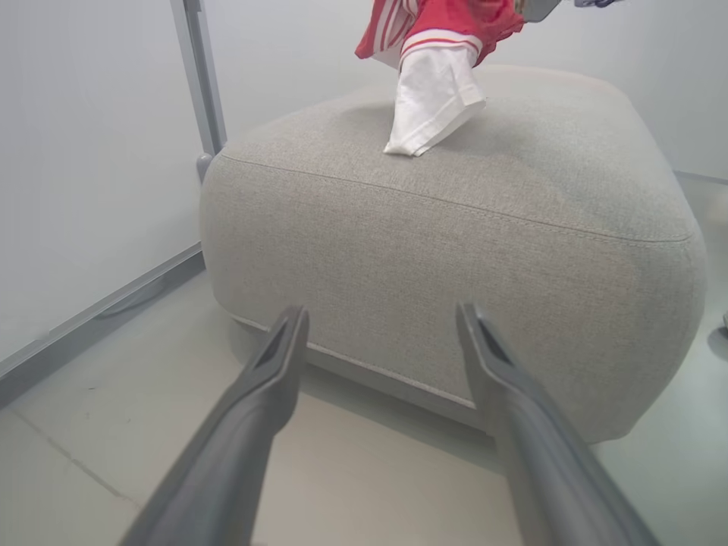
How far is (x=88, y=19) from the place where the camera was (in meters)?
0.468

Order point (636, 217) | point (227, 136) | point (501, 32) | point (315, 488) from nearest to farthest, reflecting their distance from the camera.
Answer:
point (636, 217) < point (501, 32) < point (315, 488) < point (227, 136)

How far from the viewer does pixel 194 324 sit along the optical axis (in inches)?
26.13

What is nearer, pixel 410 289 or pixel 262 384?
pixel 262 384

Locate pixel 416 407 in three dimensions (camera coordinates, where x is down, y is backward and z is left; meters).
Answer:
(0.189, -0.521, -0.073)

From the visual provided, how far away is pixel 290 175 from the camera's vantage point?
1.237ft

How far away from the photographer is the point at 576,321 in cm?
28.7

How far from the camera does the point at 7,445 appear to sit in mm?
480

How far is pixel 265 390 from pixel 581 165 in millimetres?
345

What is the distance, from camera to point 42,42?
0.432 meters

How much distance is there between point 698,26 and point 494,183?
1066mm

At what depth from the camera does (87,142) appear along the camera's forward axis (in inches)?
20.37

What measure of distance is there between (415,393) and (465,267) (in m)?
0.184

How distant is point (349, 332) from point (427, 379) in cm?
9.9

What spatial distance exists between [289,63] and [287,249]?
25.13 inches

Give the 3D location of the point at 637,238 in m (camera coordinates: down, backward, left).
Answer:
(-0.026, -0.268, -0.209)

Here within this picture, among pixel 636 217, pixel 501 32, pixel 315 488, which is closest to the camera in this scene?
pixel 636 217

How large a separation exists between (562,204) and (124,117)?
0.606m

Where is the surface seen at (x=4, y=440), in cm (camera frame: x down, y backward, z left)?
(21.8, -48.5, 46.5)

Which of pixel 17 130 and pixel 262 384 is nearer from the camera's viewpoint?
pixel 262 384

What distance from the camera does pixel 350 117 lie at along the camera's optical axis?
435 mm

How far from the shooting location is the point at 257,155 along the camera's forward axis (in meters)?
0.405

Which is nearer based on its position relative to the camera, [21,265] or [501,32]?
[501,32]
